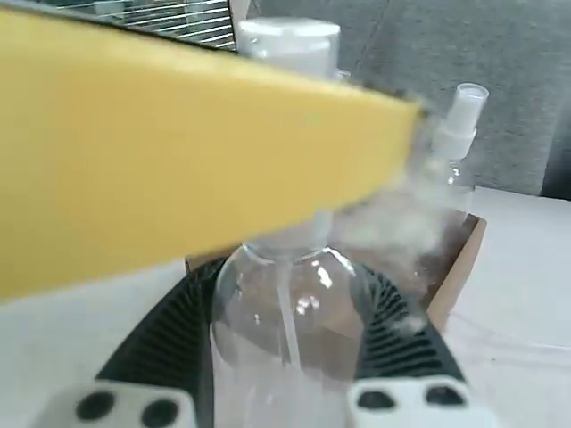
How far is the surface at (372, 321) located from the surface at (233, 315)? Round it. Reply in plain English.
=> Close to 4 centimetres.
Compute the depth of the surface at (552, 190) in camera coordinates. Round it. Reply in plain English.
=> It's roughly 46 centimetres from the lens.
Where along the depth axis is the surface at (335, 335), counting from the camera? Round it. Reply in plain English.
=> The surface at (335, 335) sits about 10 centimetres away.
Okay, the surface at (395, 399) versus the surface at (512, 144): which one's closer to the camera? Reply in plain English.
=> Pretty sure it's the surface at (395, 399).
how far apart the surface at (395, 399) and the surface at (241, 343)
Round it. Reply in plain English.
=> Close to 4 centimetres.
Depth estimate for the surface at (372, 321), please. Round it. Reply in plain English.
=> That's 10 centimetres.
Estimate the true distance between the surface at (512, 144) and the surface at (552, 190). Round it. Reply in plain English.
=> Around 8 centimetres.
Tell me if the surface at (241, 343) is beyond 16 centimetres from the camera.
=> no
